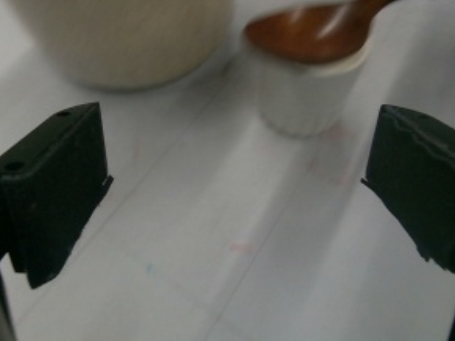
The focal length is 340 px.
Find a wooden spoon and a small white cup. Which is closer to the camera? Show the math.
Wooden spoon: at (312, 35), depth ~ 18.5 cm
Small white cup: at (303, 91), depth ~ 20.5 cm
Compare the depths: 18.5 < 20.5
Closer: wooden spoon
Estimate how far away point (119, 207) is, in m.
0.227
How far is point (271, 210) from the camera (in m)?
0.223
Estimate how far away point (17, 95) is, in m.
0.281
